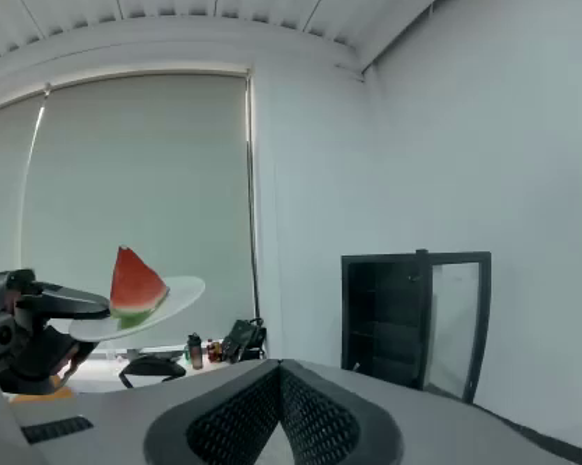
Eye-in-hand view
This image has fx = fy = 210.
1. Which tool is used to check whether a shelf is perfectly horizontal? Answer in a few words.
A spirit level.
2. Tell me how far it is between the spot at (230, 302) and the wedge at (136, 282). I need it in m. No need to be exact.
1.3 m
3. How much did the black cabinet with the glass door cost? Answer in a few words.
Can't tell from the photo.
4. Tell me the distance from the camera to the spot at (392, 218). I need it in m. No need to be exact.
1.6 m
5. ok so the spot at (309, 352) and the wedge at (136, 282), which one is further away from the camera in this shot
the spot at (309, 352)
6. Please determine how far apart the spot at (224, 352) and the spot at (392, 218) are. I need it in m. No need to be exact.
1.5 m
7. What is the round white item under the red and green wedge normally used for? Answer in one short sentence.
It is a plate, normally used for holding or serving food.
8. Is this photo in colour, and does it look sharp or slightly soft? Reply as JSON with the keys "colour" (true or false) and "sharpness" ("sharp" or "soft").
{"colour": true, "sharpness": "soft"}
